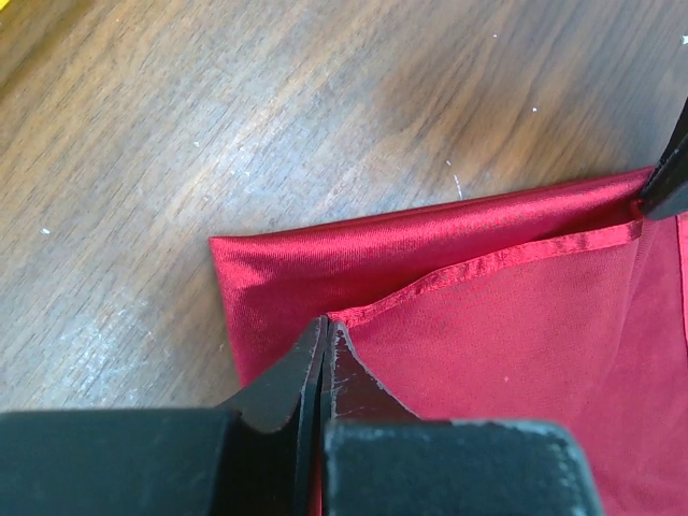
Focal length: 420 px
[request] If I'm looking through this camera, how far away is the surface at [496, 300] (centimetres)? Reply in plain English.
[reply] The depth of the surface at [496, 300] is 18.7 cm.
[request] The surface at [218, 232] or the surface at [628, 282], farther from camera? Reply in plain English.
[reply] As for the surface at [218, 232] and the surface at [628, 282], the farther away is the surface at [628, 282].
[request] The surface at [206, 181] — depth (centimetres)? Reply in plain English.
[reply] From where the picture was taken, the surface at [206, 181] is about 15.3 cm away.
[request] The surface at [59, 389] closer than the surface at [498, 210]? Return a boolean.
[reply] true
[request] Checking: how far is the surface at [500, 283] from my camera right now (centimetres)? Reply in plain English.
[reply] From where the picture was taken, the surface at [500, 283] is about 18.7 cm away.
